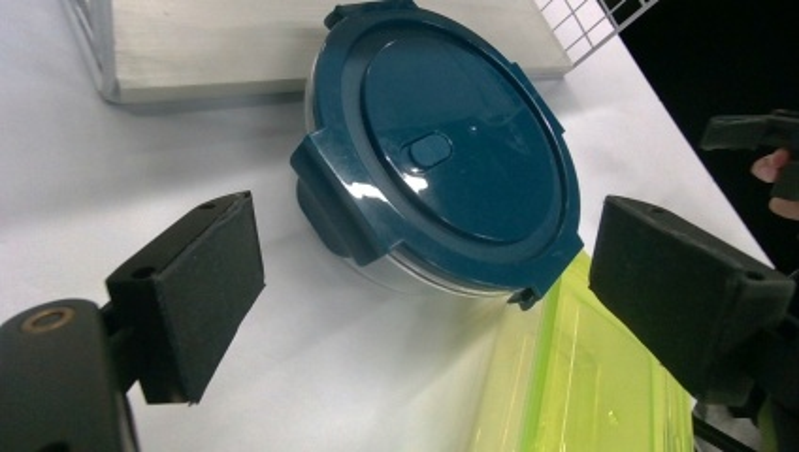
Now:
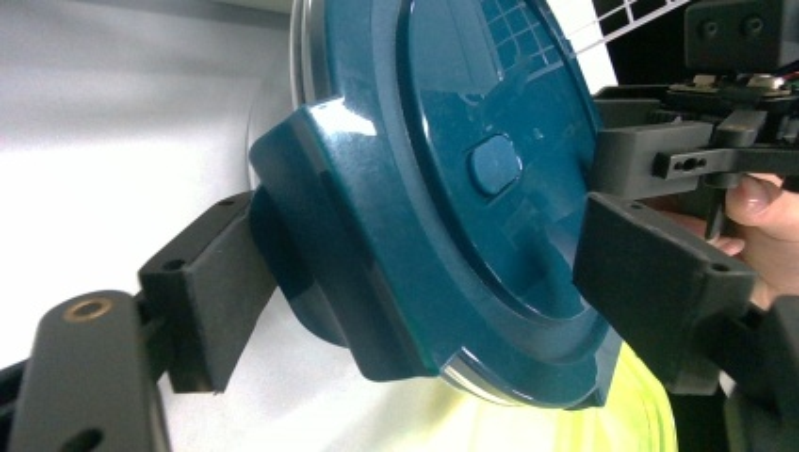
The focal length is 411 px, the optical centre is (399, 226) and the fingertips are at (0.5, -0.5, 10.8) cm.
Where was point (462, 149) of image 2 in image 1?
[403, 144]
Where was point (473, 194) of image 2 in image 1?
[412, 167]
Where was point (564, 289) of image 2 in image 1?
[501, 225]
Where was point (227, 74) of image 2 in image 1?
[287, 132]
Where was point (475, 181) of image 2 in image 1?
[414, 160]
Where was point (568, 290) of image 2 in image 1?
[504, 226]
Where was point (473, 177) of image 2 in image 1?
[413, 158]
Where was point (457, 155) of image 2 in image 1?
[399, 147]
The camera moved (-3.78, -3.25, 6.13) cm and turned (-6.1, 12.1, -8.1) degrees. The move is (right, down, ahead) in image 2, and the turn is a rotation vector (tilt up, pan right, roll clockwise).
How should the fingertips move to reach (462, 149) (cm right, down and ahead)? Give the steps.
In image 1: (403, 144)
Lens distortion: small
Corrected for the turn = (403, 144) rotated by (6.1, -12.1, 8.1) degrees = (330, 91)
Shift in x = 330 - 462 = -132 px
Pixels from centre = 330 - 399 = -69 px
Depth = (focal length × move right - pixels from centre × move ahead) / shift = (411 × (-3.78) - (-69) × 6.13) / (-132) = (-1553.58 - (-422.97)) / (-132) = -1130.61 / (-132) = 8.6 cm
Right of the camera = (x - centre x) × depth / focal length = (462 - 399) × 8.6 / 411 = 1.3 cm
Down from the camera = (y - centre y) × depth / focal length = (149 - 226) × 8.6 / 411 = -1.6 cm
From the fingertips = (right, down, depth) - fingertips = (1.3, -1.6, 8.6) - (0.5, -0.5, 10.8) = (0.8, -1.1, -2.2) cm
Would the fingertips close on that exact spot? maybe
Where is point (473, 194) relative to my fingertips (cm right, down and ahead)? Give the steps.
In image 1: (412, 167)
Lens distortion: small
Corrected for the turn = (412, 167) rotated by (6.1, -12.1, 8.1) degrees = (336, 117)
Shift in x = 336 - 473 = -137 px
Pixels from centre = 336 - 399 = -63 px
Depth = (focal length × move right - pixels from centre × move ahead) / shift = (411 × (-3.78) - (-63) × 6.13) / (-137) = (-1553.58 - (-386.19)) / (-137) = -1167.39 / (-137) = 8.5 cm
Right of the camera = (x - centre x) × depth / focal length = (473 - 399) × 8.5 / 411 = 1.5 cm
Down from the camera = (y - centre y) × depth / focal length = (194 - 226) × 8.5 / 411 = -0.7 cm
From the fingertips = (right, down, depth) - fingertips = (1.5, -0.7, 8.5) - (0.5, -0.5, 10.8) = (1.0, -0.2, -2.3) cm
Would the fingertips close on that exact spot? yes
